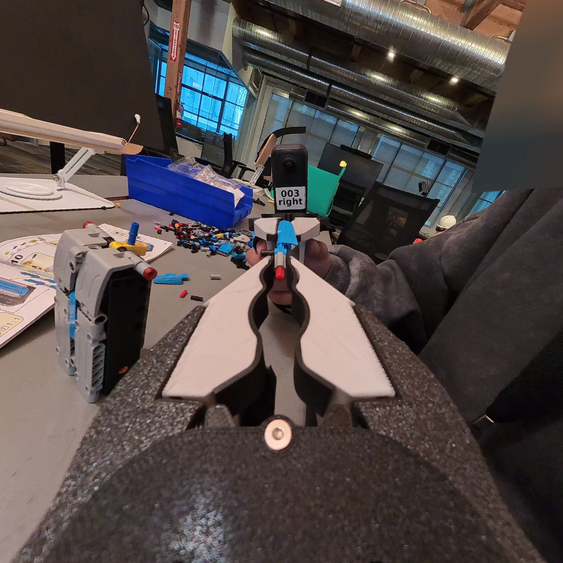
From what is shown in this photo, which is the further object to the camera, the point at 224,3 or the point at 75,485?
the point at 224,3

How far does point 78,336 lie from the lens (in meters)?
0.161

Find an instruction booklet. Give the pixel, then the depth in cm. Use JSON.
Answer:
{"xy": [24, 274], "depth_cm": 23.7}

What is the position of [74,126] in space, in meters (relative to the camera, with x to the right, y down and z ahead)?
(-0.340, -0.255, 0.388)

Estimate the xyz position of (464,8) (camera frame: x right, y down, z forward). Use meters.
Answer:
(2.226, -3.313, 2.871)

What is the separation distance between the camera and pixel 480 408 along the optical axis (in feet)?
0.715

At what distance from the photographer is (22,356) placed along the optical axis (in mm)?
188

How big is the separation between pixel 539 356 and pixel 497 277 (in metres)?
0.092

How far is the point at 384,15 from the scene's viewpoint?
261.6 cm

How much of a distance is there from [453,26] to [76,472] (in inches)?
169.15

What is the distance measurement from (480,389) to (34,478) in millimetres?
340

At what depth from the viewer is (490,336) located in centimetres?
23.5

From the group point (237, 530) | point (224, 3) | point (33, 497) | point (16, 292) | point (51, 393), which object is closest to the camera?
point (237, 530)

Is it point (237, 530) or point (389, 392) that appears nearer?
point (237, 530)

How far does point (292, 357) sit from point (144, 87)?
640mm

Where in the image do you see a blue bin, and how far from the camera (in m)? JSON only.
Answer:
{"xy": [189, 192], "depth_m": 0.584}

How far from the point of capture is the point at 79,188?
1.760ft

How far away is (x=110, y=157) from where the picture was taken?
4.105 metres

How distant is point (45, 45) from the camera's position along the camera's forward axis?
1.143 ft
